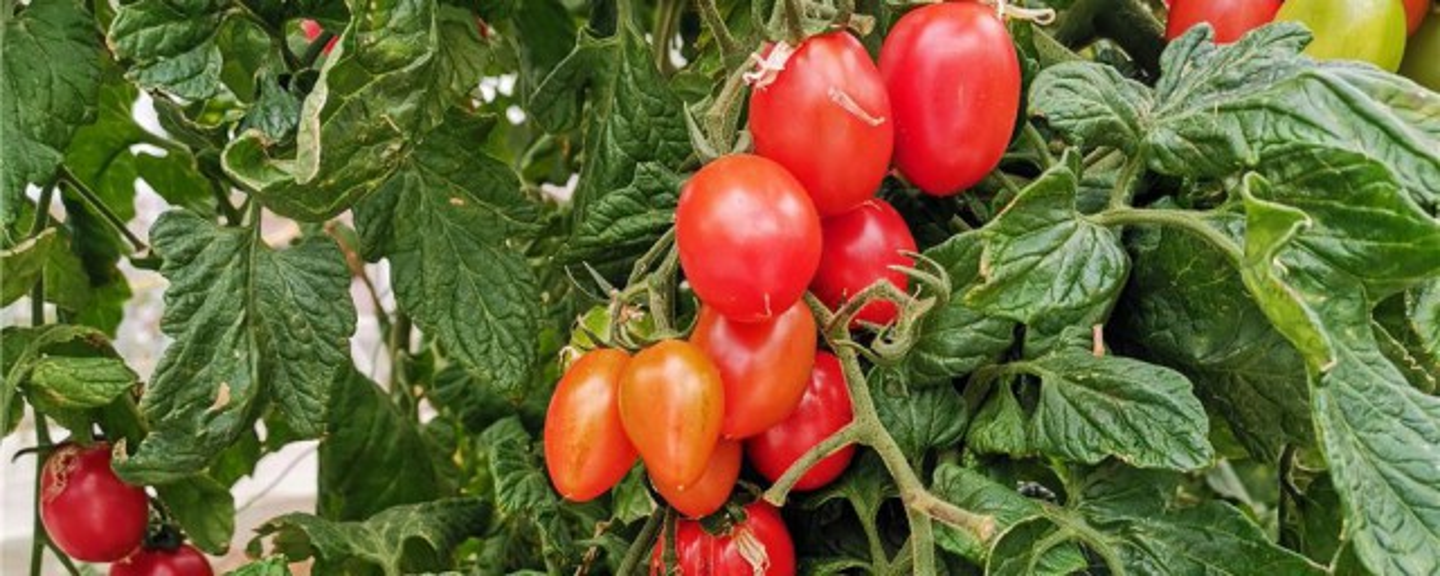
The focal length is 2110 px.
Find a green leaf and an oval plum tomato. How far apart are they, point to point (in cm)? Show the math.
Green leaf: at (460, 250), depth ~ 66.1 cm
Oval plum tomato: at (826, 122), depth ~ 52.6 cm
Difference across the image ~ 11.2 cm
Depth difference = 66.1 - 52.6 = 13.5 cm
Straight-line distance = sqrt(difference across the image**2 + depth difference**2) = sqrt(11.2**2 + 13.5**2) = 17.5 cm
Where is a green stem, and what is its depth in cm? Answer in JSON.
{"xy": [1177, 223], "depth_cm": 52.1}
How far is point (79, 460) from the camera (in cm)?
73.6
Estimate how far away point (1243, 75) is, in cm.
51.9
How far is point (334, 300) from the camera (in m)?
0.65
